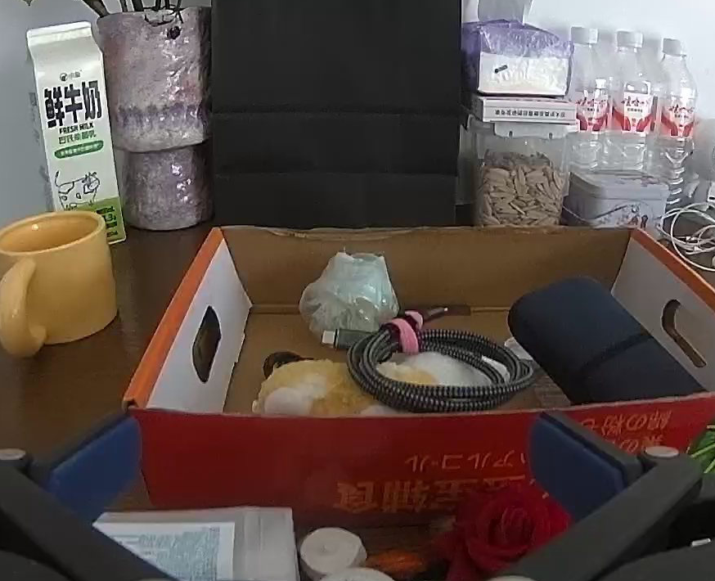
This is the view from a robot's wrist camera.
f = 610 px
> How much more distant from the viewpoint is the point at [348, 124] than the point at [377, 569]? No need to be exact. Tell me briefly.
Around 361 millimetres, I think.
> Which of these two is further from the camera: the point at [705, 520], the point at [496, 180]? Tell me briefly.
Looks like the point at [496, 180].
> I want to know how far the point at [335, 333] is from the camera. No need to be exact. Tell me briefly.
It's roughly 393 millimetres from the lens.
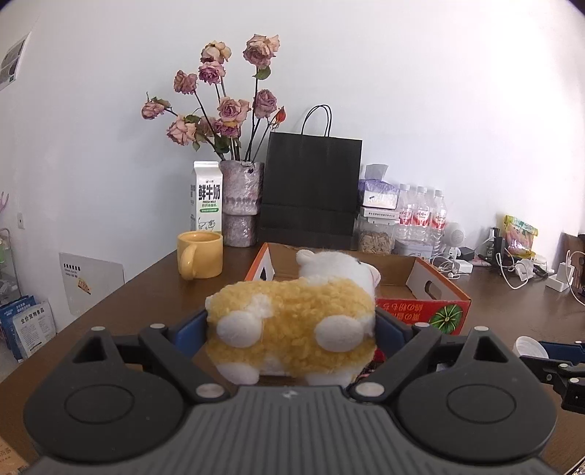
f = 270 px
> Which of these two is further from the camera: the point at [321, 195], the point at [160, 280]? Tell me briefly.
Looks like the point at [321, 195].
> I want to know how far the point at [125, 357] is from the camera. No need to be exact. Tell me briefly.
It's roughly 82 millimetres from the lens.
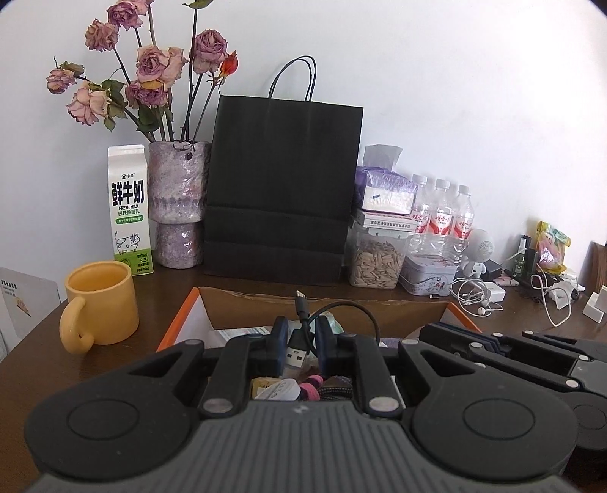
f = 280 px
> Which of these two is further from the camera: the point at [412, 396], the point at [271, 279]? Tell me briefly.
Looks like the point at [271, 279].
> I want to know how far the point at [415, 168] is from the camera. No need to be exact. Tell me briefly.
It's roughly 570 millimetres from the lens.
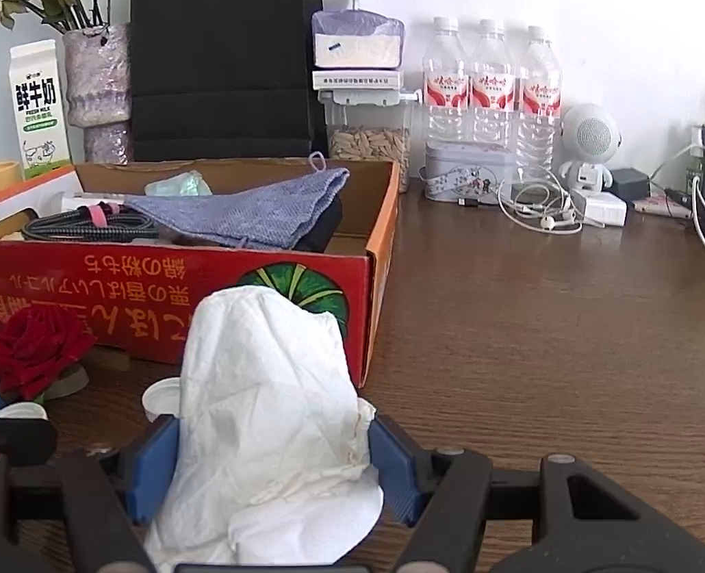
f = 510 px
> Which of these two is further from the camera: the point at [315, 517], the point at [267, 54]? Tell me briefly.
Looks like the point at [267, 54].
> I want to know how far the point at [214, 176] is from the camera. No need to be exact. Tell me briefly.
It's roughly 442 millimetres from the lens.
